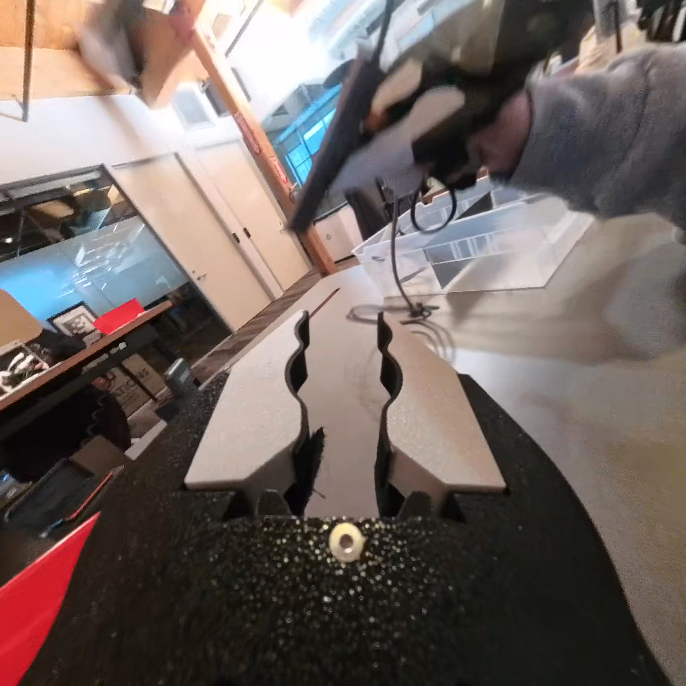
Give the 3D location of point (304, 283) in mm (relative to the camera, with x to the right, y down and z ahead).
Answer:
(-650, -1014, 4874)

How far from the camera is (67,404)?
1353 mm

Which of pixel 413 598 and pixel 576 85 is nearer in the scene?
pixel 413 598

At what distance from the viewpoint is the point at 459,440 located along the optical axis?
0.07m

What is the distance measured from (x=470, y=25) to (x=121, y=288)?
4.15 metres

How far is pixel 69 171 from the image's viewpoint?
303.2 cm

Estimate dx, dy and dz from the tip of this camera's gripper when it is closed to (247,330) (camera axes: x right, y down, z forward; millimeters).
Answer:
(-1362, -165, 3934)

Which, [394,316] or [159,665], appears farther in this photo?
[394,316]

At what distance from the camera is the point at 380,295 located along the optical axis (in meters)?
0.56

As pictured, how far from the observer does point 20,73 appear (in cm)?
276.0

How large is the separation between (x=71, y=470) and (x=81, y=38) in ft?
17.17

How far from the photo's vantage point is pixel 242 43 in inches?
152.73

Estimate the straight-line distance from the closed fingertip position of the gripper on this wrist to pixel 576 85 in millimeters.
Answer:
246

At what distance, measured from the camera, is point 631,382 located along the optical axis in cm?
19.2

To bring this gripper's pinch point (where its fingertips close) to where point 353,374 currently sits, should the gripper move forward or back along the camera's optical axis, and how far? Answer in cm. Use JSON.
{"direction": "forward", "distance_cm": 21.5}

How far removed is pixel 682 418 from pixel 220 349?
4140mm

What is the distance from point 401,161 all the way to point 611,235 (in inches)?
12.49

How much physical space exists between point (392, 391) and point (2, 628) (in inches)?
9.63

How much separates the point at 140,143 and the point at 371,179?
189.82 inches

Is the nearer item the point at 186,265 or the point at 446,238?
the point at 446,238

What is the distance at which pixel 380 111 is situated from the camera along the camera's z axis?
0.20 meters

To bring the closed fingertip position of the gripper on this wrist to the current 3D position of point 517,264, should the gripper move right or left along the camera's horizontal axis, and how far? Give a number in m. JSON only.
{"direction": "right", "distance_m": 0.198}

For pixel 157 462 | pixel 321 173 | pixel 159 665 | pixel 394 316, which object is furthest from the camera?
pixel 394 316

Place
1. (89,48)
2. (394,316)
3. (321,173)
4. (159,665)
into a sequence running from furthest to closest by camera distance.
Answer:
(89,48), (394,316), (321,173), (159,665)

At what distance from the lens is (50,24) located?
2.71 metres

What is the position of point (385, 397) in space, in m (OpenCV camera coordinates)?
(0.044, 0.056, 0.299)

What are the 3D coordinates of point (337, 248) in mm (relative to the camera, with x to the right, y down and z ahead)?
(-93, -1585, 4809)
